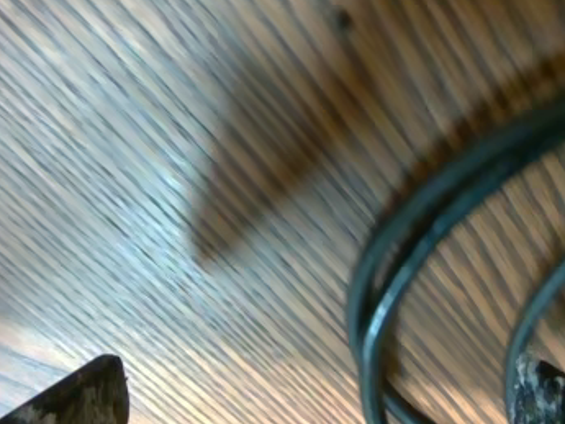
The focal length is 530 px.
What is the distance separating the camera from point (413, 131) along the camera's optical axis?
85 mm

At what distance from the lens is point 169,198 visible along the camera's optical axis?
0.340 ft

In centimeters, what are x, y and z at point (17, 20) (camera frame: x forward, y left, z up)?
(9.1, 4.4, 3.2)

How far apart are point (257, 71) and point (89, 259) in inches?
2.34

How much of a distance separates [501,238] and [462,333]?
0.080 ft

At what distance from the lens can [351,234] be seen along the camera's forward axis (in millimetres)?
99

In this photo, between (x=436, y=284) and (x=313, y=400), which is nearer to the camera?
(x=436, y=284)

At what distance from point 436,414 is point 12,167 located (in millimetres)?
105

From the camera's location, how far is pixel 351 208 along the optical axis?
0.10 metres

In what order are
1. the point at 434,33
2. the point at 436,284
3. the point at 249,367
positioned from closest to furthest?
the point at 434,33, the point at 436,284, the point at 249,367

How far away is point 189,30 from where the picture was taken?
8.4cm

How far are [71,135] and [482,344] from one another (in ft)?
0.29

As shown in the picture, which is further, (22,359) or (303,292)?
(22,359)

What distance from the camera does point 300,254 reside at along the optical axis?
104mm

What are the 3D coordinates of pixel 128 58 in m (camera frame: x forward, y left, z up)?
(0.089, 0.025, 0.025)

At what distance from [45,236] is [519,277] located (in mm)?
97

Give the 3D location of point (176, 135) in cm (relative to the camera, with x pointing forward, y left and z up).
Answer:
(9.5, 1.9, 1.4)

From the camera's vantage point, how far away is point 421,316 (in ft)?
0.35

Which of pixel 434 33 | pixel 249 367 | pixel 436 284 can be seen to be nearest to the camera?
pixel 434 33

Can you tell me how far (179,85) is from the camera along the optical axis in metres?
0.09

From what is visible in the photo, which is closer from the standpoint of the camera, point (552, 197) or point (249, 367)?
point (552, 197)

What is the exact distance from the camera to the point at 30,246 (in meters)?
0.12

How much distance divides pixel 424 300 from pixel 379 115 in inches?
1.57
